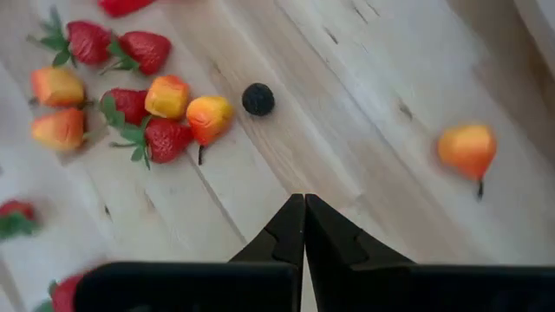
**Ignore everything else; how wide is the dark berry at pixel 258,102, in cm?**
Approximately 2.2 centimeters

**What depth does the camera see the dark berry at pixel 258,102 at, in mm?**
Approximately 191 millimeters

